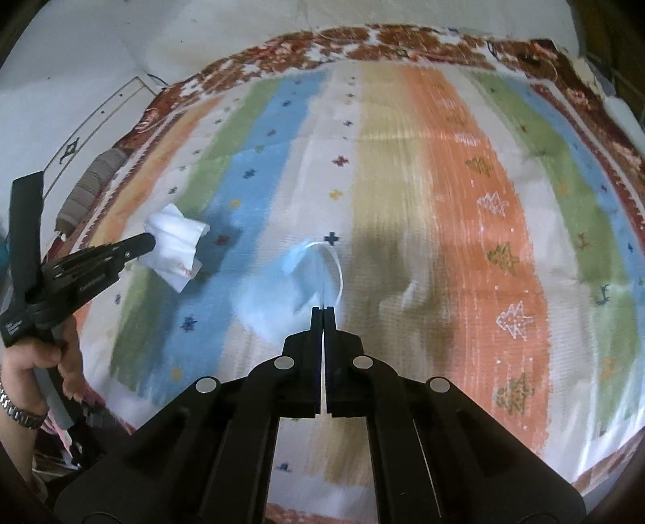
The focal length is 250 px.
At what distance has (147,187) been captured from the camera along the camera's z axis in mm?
450

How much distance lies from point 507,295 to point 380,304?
0.126 m

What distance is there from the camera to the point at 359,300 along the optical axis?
215 millimetres

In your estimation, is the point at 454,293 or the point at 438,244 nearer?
the point at 454,293

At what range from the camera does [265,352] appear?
0.676 feet

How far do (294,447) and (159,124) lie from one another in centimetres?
107.5

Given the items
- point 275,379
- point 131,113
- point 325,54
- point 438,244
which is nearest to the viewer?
point 275,379

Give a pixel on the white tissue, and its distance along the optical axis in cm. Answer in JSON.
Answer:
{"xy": [176, 243], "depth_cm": 21.3}

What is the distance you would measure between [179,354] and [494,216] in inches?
14.85

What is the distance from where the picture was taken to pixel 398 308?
0.202 meters

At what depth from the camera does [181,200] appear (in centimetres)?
37.3

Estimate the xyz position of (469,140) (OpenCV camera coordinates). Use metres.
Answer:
(0.222, -0.169, 0.291)

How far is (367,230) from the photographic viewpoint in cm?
25.2

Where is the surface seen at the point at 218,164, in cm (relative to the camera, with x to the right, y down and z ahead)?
(-18.2, -16.2, 39.8)

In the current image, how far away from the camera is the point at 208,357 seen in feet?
0.704

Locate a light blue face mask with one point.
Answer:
[282, 291]

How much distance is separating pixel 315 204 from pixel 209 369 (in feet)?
0.704

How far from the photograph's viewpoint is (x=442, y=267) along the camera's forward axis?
0.212m
